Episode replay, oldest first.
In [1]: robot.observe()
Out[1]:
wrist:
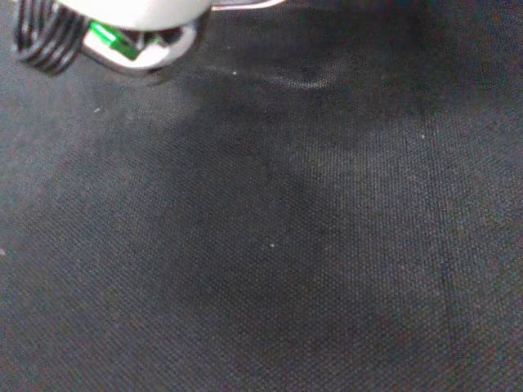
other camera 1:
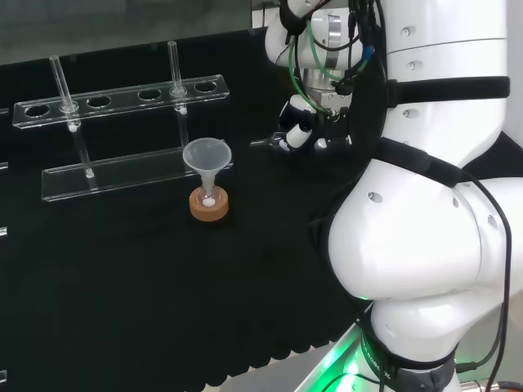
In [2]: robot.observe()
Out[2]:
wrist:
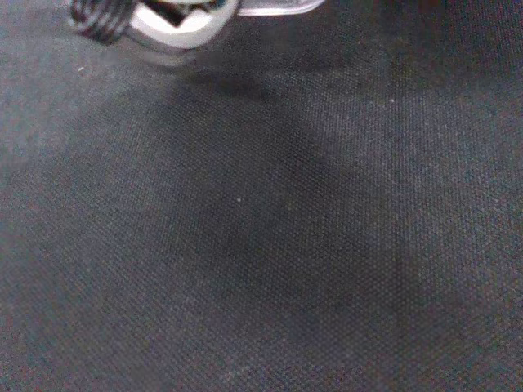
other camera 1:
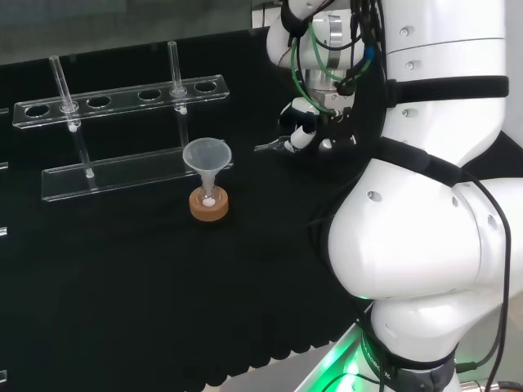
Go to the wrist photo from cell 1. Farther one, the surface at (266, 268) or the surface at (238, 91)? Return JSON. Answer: {"answer": "surface at (238, 91)"}
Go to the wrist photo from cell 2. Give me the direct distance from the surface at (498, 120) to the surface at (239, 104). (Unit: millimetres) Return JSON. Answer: {"answer_mm": 63}
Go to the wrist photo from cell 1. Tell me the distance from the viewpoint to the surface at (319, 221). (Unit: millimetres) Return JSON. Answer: {"answer_mm": 114}
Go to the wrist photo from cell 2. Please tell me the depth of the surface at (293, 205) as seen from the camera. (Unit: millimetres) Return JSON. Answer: {"answer_mm": 114}
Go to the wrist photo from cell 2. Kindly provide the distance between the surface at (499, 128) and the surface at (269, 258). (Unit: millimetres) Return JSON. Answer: {"answer_mm": 61}
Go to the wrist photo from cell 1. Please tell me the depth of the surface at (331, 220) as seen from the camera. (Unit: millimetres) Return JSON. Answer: {"answer_mm": 114}
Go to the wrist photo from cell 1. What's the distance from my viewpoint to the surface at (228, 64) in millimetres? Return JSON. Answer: {"answer_mm": 149}
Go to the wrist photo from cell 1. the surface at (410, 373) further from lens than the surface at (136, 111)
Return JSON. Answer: {"answer": false}
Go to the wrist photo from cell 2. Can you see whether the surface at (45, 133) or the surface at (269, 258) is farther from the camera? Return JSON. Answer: {"answer": "surface at (45, 133)"}
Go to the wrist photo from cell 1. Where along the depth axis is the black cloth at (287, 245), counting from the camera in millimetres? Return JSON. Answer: {"answer_mm": 112}
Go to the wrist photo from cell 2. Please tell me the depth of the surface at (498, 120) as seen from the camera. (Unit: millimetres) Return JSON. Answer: {"answer_mm": 117}
